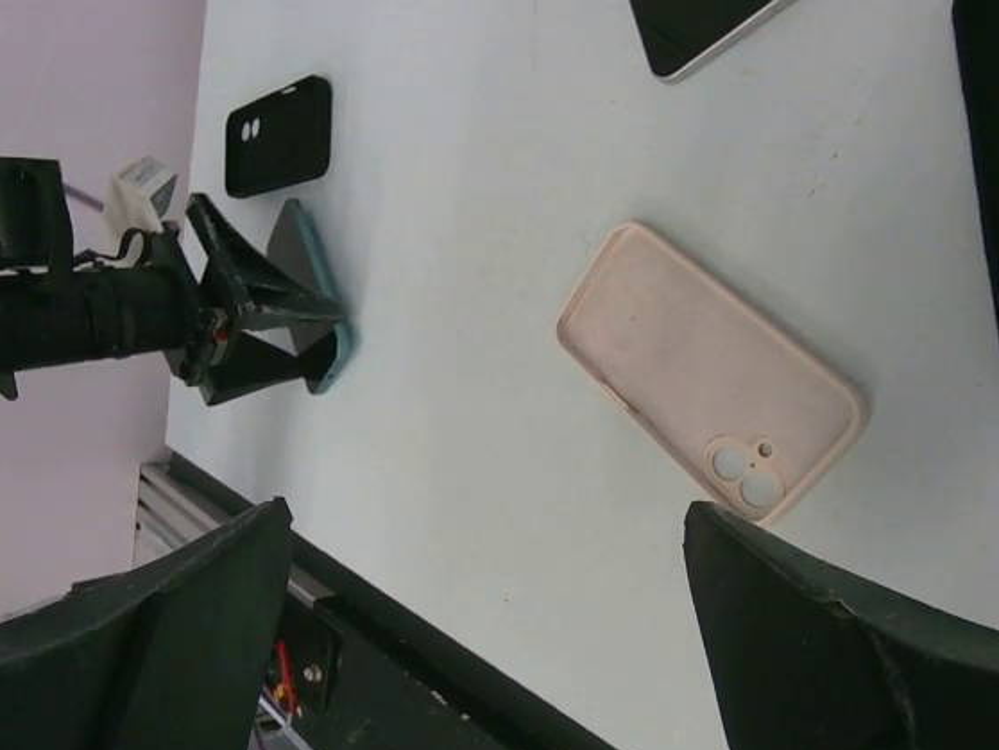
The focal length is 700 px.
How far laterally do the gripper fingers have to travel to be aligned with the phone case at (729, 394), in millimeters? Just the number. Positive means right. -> 108
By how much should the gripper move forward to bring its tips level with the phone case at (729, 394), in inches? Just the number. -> 5.2
